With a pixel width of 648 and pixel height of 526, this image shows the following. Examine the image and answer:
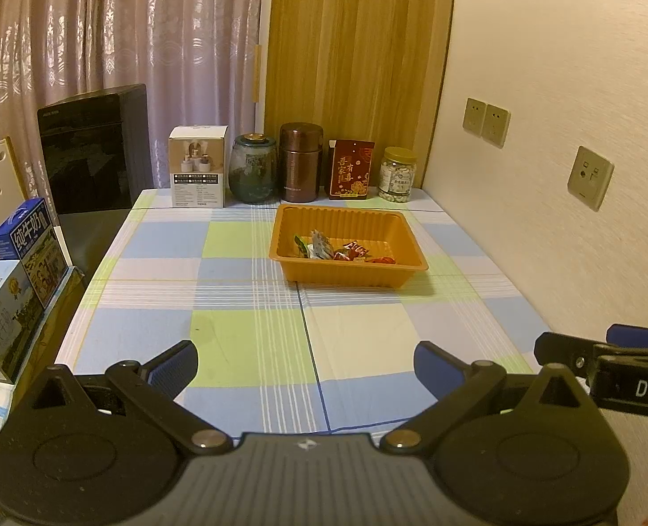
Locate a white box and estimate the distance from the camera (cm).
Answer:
(198, 166), 70.6 cm

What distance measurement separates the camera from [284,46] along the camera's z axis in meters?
0.695

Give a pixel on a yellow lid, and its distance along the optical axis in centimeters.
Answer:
[401, 155], 85.4 centimeters

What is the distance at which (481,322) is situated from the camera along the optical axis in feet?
1.755

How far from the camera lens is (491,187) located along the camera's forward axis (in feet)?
2.307

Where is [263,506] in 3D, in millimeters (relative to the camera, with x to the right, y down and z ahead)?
(-9, 39, 42)

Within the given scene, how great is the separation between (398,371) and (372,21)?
0.819 metres

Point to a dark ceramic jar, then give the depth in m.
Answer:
(254, 168), 0.765 m

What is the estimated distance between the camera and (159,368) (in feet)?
0.317

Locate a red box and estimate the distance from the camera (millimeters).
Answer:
(350,168), 832 millimeters

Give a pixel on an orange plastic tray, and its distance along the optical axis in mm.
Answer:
[411,242], 617 mm

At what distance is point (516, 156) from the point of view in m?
0.608

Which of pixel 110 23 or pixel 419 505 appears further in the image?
pixel 110 23

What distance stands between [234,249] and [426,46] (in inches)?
29.59

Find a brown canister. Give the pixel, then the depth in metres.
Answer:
[301,161], 0.792 metres

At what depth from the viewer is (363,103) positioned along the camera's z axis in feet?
2.720

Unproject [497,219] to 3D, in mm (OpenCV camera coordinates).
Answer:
(403, -101, 693)

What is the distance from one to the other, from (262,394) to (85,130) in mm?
898

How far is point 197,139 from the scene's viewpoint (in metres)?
0.670

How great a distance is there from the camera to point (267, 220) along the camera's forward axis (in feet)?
2.466

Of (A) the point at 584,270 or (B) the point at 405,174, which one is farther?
(B) the point at 405,174

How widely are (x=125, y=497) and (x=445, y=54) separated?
3.444 ft

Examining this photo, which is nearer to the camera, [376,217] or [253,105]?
[376,217]
